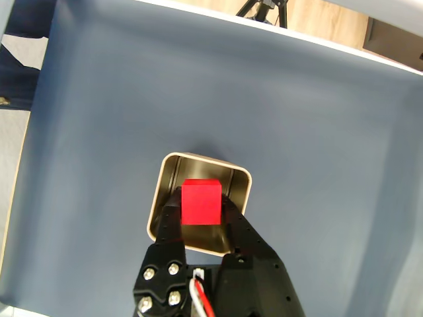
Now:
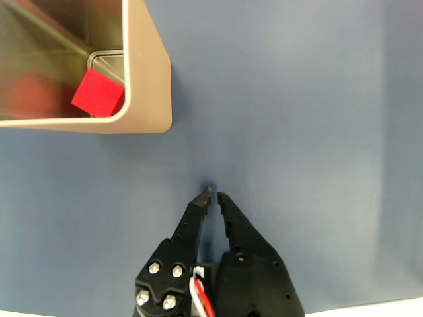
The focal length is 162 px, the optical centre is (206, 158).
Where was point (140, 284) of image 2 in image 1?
on the gripper
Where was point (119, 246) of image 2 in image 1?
hidden
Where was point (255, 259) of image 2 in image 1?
on the gripper
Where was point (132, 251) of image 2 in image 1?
hidden
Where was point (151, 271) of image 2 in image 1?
on the gripper
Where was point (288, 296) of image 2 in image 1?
on the gripper
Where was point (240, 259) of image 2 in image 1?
on the gripper
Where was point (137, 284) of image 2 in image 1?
on the gripper
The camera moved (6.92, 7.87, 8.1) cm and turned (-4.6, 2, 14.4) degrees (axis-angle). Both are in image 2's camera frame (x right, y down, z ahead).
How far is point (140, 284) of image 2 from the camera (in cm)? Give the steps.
Same point in image 1: it moves with the camera, so can't triangulate
Depth ≈ 7.1 cm
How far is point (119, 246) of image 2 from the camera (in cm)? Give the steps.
Same point in image 1: hidden, so can't triangulate
Depth ≈ 16.1 cm
